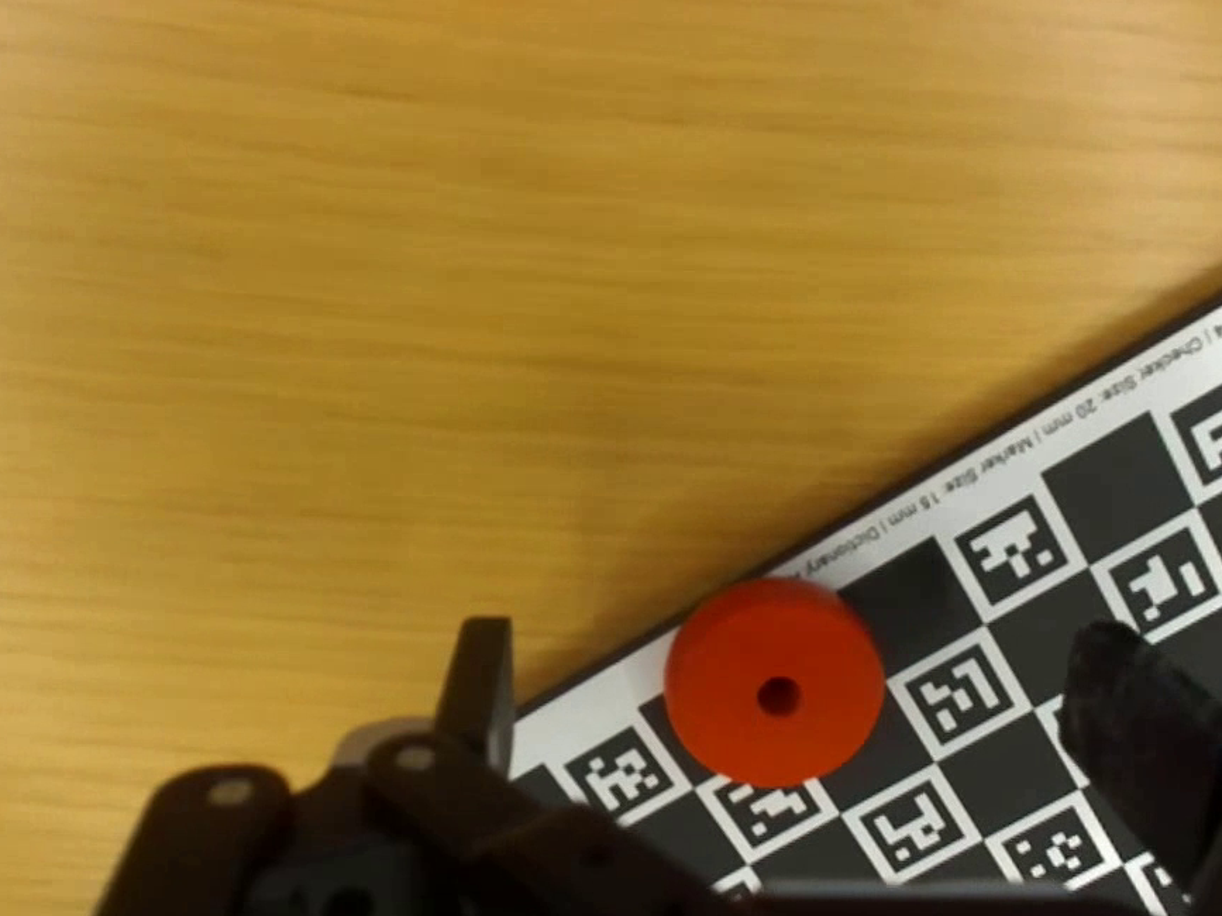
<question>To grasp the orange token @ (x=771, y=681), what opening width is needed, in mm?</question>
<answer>37 mm</answer>
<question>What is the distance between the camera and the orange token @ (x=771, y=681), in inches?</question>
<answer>7.1 in</answer>
